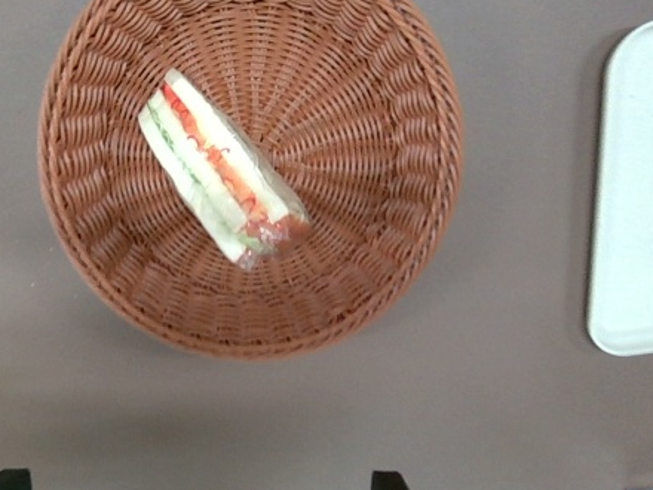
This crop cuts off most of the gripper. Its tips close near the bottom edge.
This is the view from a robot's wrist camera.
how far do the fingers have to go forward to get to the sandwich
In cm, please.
To be level with the sandwich, the gripper must still advance 21.4 cm.

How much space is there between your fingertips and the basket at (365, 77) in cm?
Right now, the basket is 34.9 cm from the gripper tips.

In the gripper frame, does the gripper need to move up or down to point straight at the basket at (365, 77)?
For pointing at the basket at (365, 77), the required vertical shift in the end effector's frame is up.

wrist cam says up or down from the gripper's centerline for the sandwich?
In my own camera frame, to point at the sandwich I have to go up.

